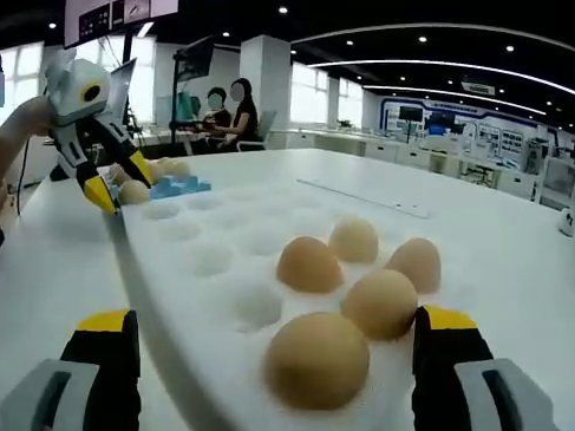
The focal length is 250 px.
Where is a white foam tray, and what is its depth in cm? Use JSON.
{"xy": [207, 249], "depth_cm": 18.2}
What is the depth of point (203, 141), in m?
2.313
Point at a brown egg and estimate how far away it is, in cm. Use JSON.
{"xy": [307, 267], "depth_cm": 14.4}
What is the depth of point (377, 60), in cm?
455.9
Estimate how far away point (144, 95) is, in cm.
381.3
